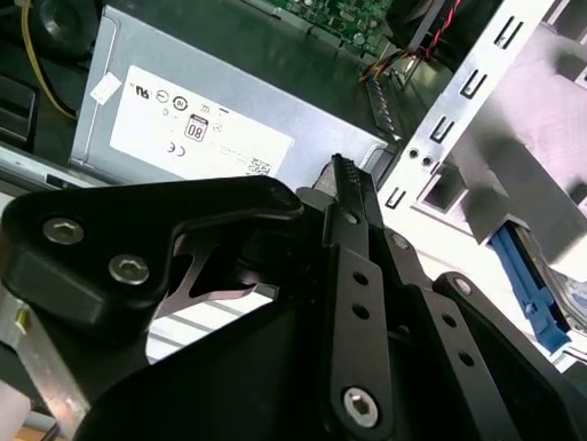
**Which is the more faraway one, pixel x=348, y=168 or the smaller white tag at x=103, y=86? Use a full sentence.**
In this photo, of pixel x=348, y=168 and the smaller white tag at x=103, y=86, the more distant one is the smaller white tag at x=103, y=86.

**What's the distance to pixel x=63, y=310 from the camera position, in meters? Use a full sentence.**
The depth of pixel x=63, y=310 is 0.072 meters.

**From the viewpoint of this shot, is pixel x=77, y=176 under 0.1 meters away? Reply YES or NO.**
NO

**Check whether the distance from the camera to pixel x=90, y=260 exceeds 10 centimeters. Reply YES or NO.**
NO

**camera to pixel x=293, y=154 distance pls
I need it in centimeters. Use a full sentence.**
Relative to the camera, pixel x=293, y=154 sits at a depth of 21.3 centimeters.

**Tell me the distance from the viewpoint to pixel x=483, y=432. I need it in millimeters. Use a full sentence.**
From the viewpoint of this photo, pixel x=483, y=432 is 66 millimeters away.

